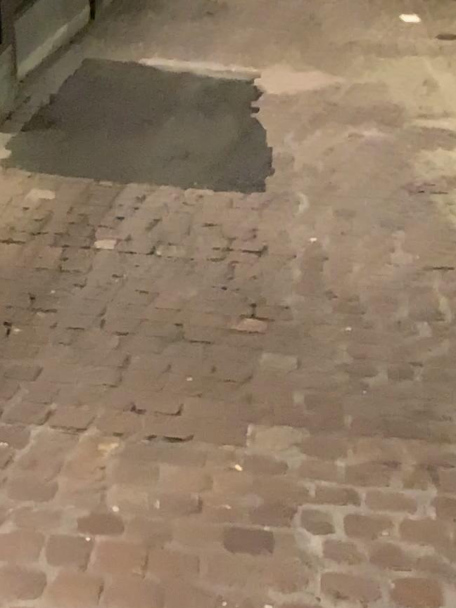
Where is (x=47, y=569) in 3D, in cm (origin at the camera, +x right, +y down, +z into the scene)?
(-32, 47, 193)

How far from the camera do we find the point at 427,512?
223 centimetres

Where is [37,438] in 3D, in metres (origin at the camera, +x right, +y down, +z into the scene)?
(-0.41, 0.29, 2.35)

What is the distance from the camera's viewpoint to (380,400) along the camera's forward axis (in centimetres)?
267

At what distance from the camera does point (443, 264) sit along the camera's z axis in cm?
355

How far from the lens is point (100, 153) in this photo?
4.31 meters

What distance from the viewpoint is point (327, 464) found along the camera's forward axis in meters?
2.37

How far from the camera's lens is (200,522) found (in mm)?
2121

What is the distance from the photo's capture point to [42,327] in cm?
288

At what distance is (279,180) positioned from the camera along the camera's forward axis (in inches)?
165

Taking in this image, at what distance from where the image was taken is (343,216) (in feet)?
12.7

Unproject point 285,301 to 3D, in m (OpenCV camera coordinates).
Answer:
(0.16, -0.01, 3.17)
